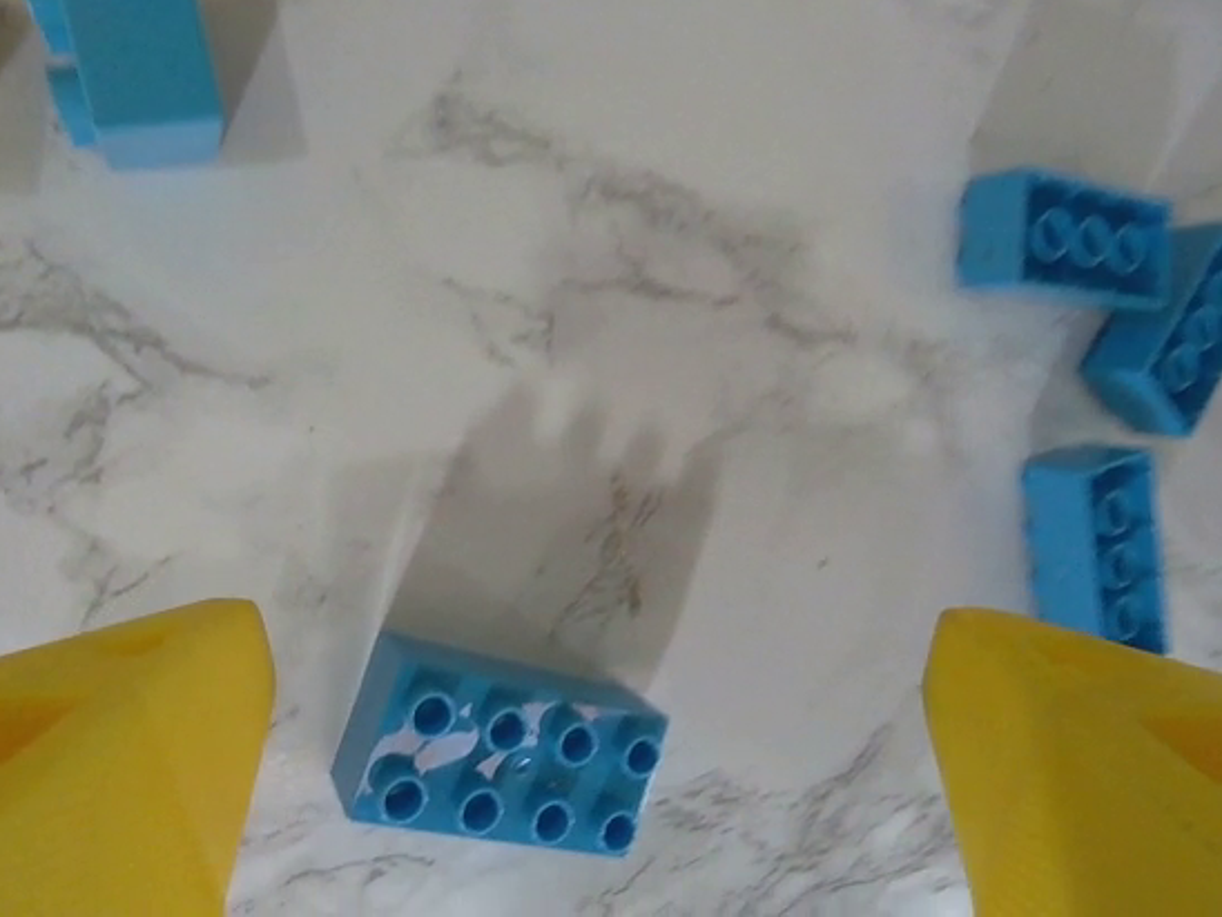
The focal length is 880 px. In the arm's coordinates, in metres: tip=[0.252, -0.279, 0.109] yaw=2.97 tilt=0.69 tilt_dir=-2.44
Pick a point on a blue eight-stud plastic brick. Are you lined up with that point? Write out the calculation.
Blue eight-stud plastic brick: pixel (505, 746)
Spot straight below the gripper: (383, 514)
Gap right in the image ~ 0.018 m
Gap up in the image ~ -0.043 m
Image right, in the arm's axes = (cos(yaw), sin(yaw)) = (cos(2.97), sin(2.97)) = (-0.985, 0.171)
Image up, in the arm's axes = (-sin(yaw), cos(yaw)) = (-0.171, -0.985)
Move = gap right * image right + gap up * image up = 0.018 * (-0.985, 0.171) + (-0.043) * (-0.171, -0.985) = (-0.010, 0.045) m
New position = tip + move = (0.252, -0.279) + (-0.010, 0.045) = (0.242, -0.234) m
Distance to move = sqrt((-0.010)**2 + 0.045**2) = 0.046 m
Lined up (within 0.02 m)? 0.046 >= 0.02, so no
